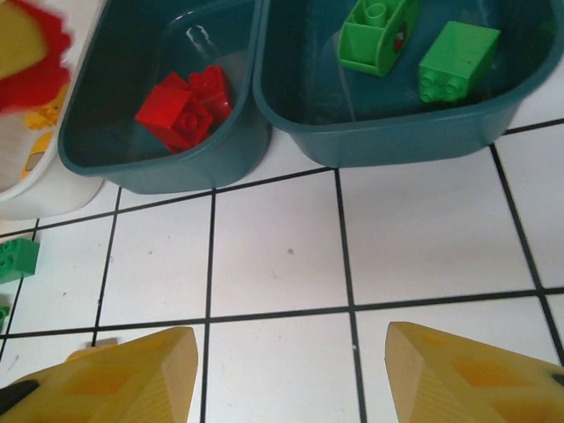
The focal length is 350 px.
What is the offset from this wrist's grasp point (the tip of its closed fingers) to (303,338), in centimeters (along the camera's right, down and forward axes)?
(1.1, 4.2, 12.1)

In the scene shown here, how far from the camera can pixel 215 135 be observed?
0.694 feet

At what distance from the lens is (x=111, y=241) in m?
0.299

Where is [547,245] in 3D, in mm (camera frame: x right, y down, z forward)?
(146, 17, 189)

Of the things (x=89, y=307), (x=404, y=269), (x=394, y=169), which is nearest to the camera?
(x=404, y=269)

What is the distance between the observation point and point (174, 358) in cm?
7.7

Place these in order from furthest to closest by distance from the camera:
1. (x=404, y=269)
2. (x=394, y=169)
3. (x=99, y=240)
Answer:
1. (x=99, y=240)
2. (x=394, y=169)
3. (x=404, y=269)

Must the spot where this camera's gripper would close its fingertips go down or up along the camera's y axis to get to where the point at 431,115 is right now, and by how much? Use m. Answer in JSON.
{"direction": "up", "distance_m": 0.083}

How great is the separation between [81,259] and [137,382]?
11.15 inches

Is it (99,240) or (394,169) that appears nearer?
(394,169)

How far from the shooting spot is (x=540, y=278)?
184 mm

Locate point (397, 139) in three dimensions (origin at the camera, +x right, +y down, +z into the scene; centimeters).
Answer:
(6.4, -4.1, 19.0)

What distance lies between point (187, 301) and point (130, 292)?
0.054 m

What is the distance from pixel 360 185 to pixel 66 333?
0.259 metres

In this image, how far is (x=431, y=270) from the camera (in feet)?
0.669

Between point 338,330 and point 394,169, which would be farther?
point 394,169

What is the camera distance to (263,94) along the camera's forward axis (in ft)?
0.690

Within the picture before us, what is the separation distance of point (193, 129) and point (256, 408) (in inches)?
7.68

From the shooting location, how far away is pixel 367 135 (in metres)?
0.186

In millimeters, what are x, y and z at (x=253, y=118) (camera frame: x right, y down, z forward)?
(-19, -64, 231)

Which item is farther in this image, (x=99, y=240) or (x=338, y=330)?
(x=99, y=240)

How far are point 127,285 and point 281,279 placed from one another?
0.428ft

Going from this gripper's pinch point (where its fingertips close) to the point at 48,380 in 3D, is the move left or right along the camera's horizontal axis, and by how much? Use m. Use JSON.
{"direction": "left", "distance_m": 0.045}

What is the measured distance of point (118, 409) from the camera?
2.18 inches

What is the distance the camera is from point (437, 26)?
0.264m

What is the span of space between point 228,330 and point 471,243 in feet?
0.528

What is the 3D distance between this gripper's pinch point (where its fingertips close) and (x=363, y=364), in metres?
0.124
